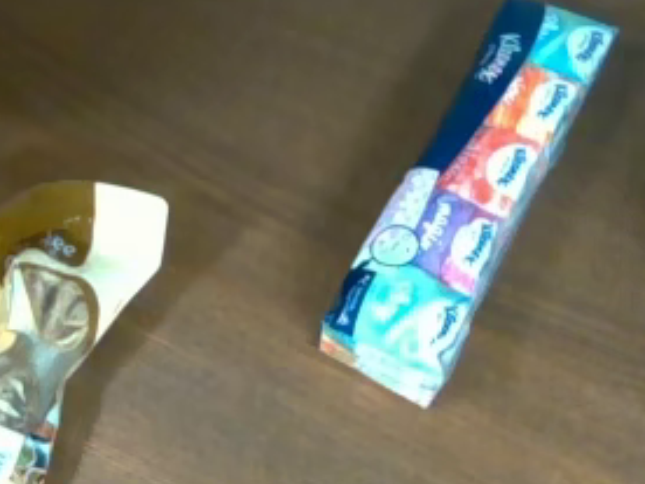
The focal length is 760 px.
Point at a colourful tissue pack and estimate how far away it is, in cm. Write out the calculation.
Pixel: (398, 321)
Edge pixels: (416, 166), (521, 219)
Apparent size = sqrt((521 - 416)**2 + (219 - 166)**2) = 118 px
Real size ~ 6.7 cm
Depth = focal length * real size / apparent size = 760 * 6.7 / 118 = 43.2 cm
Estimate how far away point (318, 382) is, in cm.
45.2
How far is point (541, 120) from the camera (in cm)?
44.6
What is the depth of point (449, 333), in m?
0.399
